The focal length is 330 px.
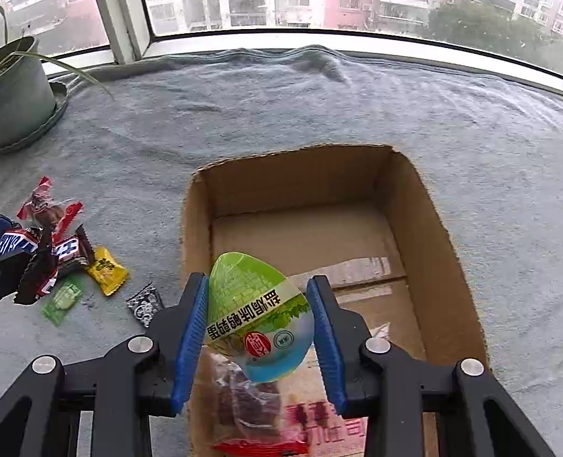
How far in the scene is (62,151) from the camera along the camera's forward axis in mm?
330

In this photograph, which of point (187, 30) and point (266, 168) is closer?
point (266, 168)

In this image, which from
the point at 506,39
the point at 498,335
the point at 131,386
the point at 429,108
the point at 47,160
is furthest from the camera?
the point at 506,39

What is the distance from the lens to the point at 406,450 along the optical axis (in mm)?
50

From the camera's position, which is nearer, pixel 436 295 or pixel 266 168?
pixel 436 295

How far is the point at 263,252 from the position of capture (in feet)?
0.855

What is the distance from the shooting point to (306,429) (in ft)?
0.530

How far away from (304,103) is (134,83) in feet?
0.813

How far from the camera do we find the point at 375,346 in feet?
0.276

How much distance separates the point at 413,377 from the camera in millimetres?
71

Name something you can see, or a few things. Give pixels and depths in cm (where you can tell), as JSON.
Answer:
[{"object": "cardboard box", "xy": [438, 211]}, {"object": "small black packet", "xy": [146, 303], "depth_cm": 23.5}, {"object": "green egg-shaped snack", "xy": [258, 316], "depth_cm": 10.9}, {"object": "yellow candy", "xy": [106, 271], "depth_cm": 24.4}]

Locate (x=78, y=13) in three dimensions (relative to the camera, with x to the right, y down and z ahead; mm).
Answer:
(-325, -345, 365)

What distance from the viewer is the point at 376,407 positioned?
6.8 cm

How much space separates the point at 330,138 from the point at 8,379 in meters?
0.405

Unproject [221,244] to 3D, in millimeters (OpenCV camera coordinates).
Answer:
(-48, 14, 263)

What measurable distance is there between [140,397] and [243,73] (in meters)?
0.419

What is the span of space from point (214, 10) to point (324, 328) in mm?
476

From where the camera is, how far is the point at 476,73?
1.403 feet
